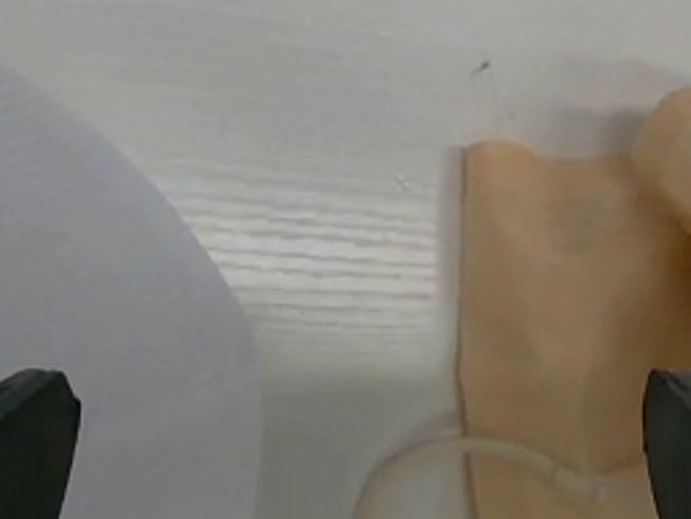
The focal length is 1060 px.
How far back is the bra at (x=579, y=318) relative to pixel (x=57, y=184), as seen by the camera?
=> Approximately 0.049 metres.
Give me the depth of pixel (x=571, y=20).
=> I'd say 0.341 metres.
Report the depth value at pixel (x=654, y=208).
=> Close to 0.329 metres.
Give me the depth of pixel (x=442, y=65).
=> Roughly 0.318 metres from the viewpoint.
